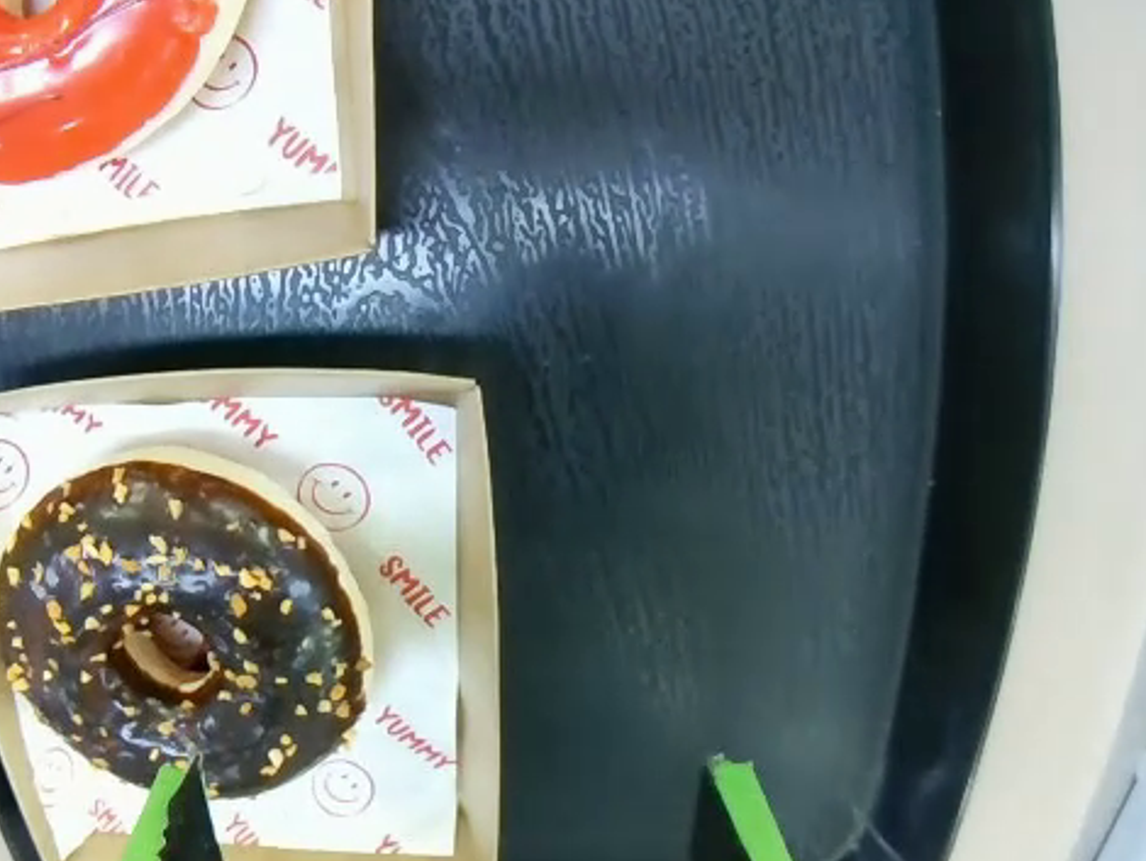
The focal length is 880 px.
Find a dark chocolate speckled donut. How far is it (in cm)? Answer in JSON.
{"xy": [181, 618], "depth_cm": 18.1}
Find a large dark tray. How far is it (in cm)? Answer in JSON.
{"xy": [718, 191], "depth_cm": 18.0}
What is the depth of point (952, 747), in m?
0.214
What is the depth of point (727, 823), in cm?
11.3
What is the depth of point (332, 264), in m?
0.191
